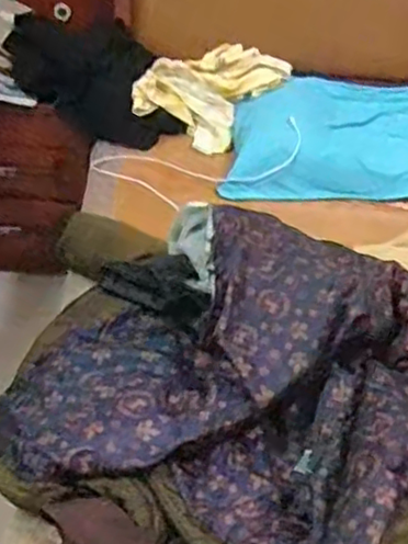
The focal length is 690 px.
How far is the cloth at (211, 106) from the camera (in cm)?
158.2
